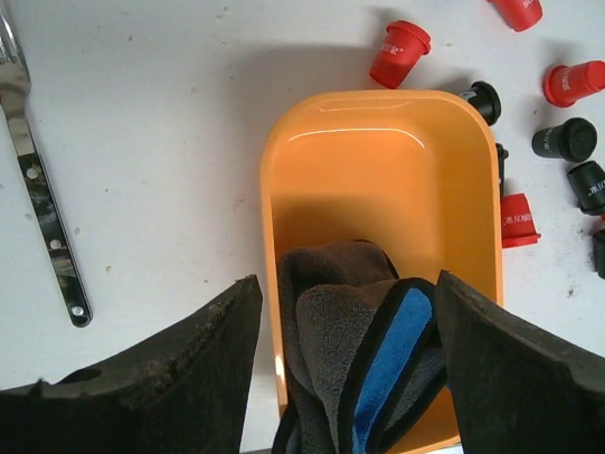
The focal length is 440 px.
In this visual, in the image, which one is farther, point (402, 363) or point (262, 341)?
point (262, 341)

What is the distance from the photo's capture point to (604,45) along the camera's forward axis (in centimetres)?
38.0

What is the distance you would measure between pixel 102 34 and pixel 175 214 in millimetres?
126

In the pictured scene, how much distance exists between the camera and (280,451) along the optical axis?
0.25m

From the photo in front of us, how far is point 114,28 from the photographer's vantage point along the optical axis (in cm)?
28.5

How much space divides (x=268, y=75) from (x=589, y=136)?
260 millimetres

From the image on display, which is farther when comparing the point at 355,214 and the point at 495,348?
the point at 355,214

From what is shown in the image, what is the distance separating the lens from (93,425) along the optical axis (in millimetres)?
54

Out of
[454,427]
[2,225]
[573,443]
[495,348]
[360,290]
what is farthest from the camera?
[454,427]

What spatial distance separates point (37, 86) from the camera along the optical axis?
279mm

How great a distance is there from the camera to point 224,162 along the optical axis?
0.31 m

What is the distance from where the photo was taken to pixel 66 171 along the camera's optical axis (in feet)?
0.95

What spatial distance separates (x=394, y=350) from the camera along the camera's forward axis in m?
0.30

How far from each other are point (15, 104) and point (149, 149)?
0.08 meters

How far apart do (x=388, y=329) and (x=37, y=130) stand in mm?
249

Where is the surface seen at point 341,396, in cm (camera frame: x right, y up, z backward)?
(2.0, -8.7, -22.6)

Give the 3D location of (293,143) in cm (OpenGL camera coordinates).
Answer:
(-0.6, 6.1, -31.7)

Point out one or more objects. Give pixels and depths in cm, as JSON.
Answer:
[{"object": "crumpled blue-and-grey cloth", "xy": [347, 369], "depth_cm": 22.9}, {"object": "shallow orange plastic storage basket", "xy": [386, 168], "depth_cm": 33.7}]
